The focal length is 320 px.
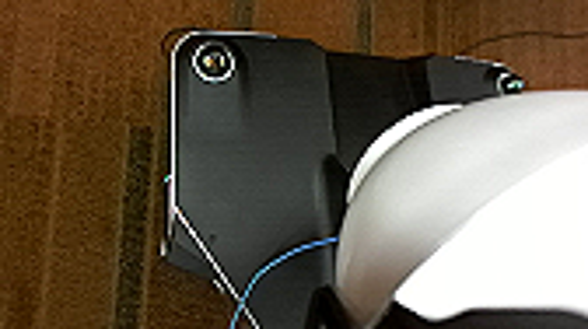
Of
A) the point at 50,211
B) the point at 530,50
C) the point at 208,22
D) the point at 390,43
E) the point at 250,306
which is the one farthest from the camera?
the point at 530,50

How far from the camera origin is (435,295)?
8.5cm

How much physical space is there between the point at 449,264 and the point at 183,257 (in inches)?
14.06

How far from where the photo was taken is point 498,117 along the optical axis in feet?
0.342

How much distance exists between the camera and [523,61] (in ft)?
3.567

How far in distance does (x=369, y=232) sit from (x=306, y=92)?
1.217 ft

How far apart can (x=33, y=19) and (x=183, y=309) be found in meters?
0.676

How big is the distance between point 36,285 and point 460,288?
2.565ft

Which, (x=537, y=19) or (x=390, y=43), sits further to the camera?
(x=537, y=19)

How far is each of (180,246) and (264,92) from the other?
0.749 ft

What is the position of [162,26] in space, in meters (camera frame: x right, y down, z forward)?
(-0.294, -0.311, 0.711)

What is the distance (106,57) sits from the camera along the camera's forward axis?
2.213 feet

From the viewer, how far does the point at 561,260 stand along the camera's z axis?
0.079 metres

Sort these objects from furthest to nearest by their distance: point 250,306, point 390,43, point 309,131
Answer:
point 390,43 > point 309,131 > point 250,306

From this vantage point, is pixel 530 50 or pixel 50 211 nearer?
pixel 50 211

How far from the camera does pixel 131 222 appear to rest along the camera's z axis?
667 millimetres

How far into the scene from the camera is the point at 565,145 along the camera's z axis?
8.2 cm

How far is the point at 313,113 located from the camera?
45.4 cm

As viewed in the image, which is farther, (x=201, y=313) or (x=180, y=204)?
(x=201, y=313)

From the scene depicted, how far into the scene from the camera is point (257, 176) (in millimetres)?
412

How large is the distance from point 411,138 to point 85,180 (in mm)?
704

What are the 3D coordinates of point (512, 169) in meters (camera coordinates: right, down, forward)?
(0.058, 0.001, 0.084)

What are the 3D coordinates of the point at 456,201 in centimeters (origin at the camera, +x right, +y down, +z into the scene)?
(4.5, 1.0, 8.8)
